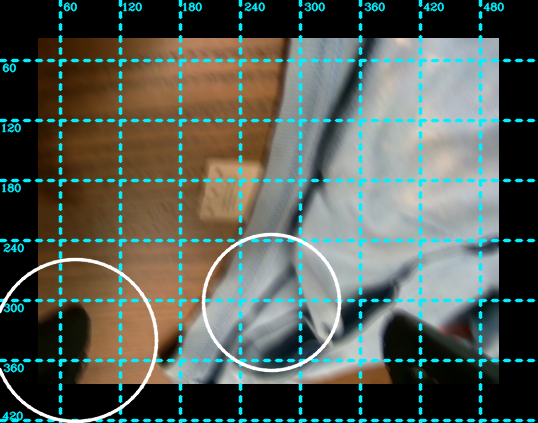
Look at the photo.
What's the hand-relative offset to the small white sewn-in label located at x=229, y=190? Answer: left by 3 millimeters, up by 22 millimeters, forward by 52 millimeters
